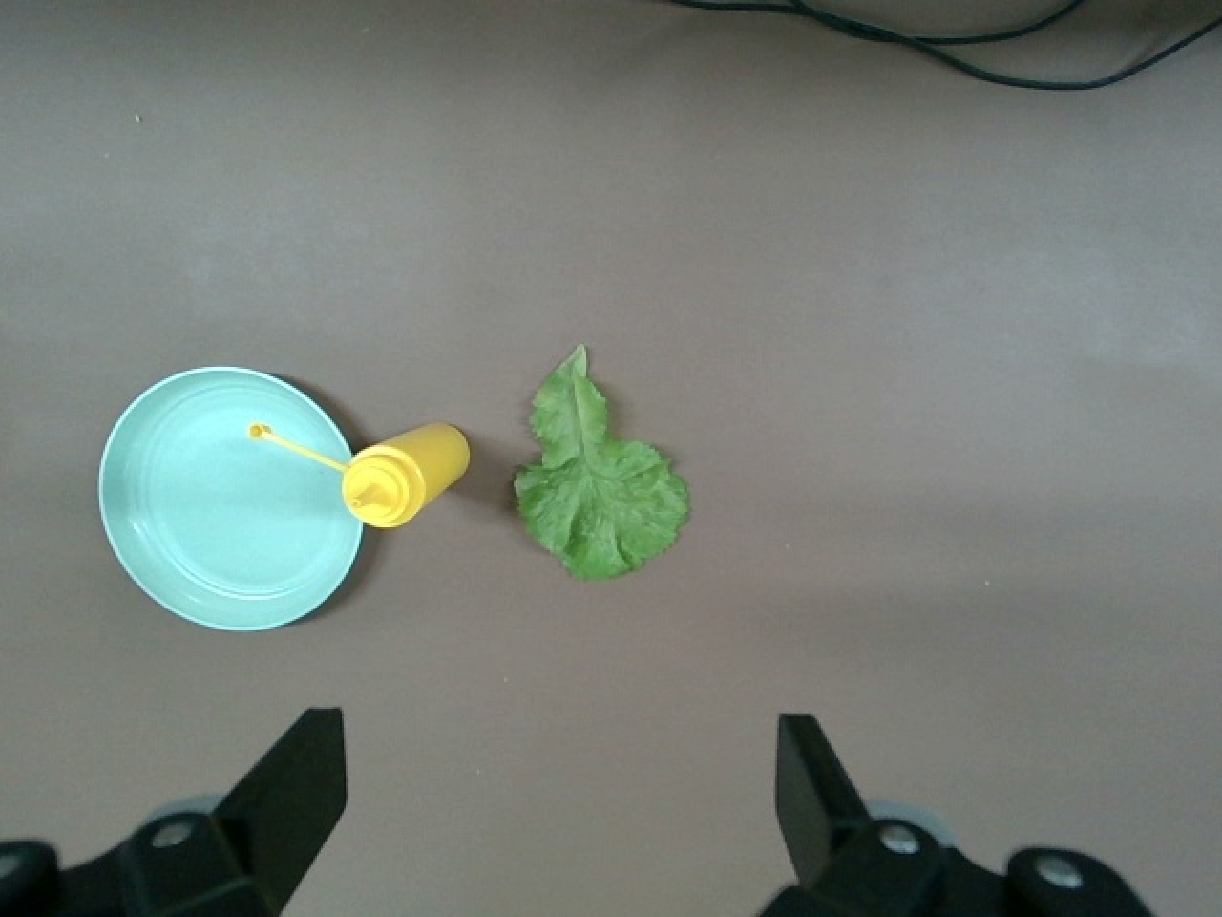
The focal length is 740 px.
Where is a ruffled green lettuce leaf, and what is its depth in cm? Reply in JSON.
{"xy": [602, 488], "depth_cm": 55.1}
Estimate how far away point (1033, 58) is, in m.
0.511
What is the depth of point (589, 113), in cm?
52.2
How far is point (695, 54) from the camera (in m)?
0.516
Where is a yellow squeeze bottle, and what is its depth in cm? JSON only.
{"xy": [405, 474], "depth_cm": 41.3}
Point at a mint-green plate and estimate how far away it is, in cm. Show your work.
Position in the image: (201, 516)
Edges: (207, 367), (247, 631)
Size in pixels = √((247 − 207)² + (631 − 367)²) = 267 px
Actual size ≈ 19.9 cm
Depth = focal length × actual size ÷ size in pixels = 740 × 19.9 ÷ 267 = 55.2 cm
